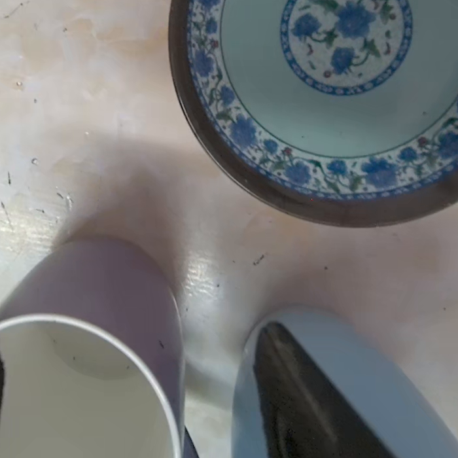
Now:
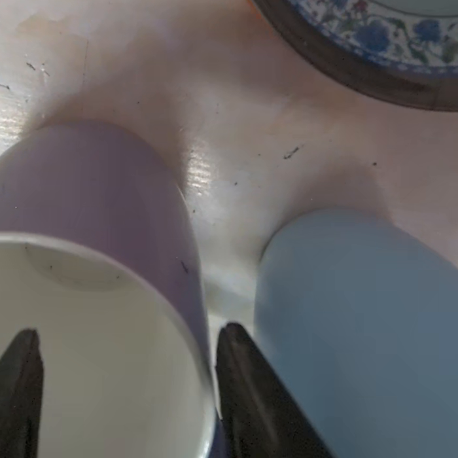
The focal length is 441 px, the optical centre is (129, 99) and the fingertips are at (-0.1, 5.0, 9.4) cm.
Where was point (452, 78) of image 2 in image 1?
[357, 202]
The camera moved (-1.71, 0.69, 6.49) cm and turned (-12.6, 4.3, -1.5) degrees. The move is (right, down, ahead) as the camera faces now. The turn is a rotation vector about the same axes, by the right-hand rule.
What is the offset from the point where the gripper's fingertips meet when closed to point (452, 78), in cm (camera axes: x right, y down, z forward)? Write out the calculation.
In image 1: (357, 202)
Lens distortion: small
With the camera's turn undone = (357, 202) rotated by (12.6, -4.3, 1.5) degrees = (310, 107)
Parallax in x = 310 - 452 = -142 px
Pixels from centre = 310 - 129 = 181 px
Depth = (focal length * move right - pixels from centre * move ahead) / parallax = (441 * (-1.71) - 181 * 6.49) / (-142) = (-754.11 - 1174.69) / (-142) = -1928.8 / (-142) = 13.6 cm
Right of the camera = (x - centre x) * depth / focal length = (452 - 129) * 13.6 / 441 = 10.0 cm
Down from the camera = (y - centre y) * depth / focal length = (78 - 99) * 13.6 / 441 = -0.6 cm
From the fingertips = (right, down, depth) - fingertips = (10.0, -0.6, 13.6) - (-0.1, 5.0, 9.4) = (10.1, -5.6, 4.2) cm
Between the fingers? no
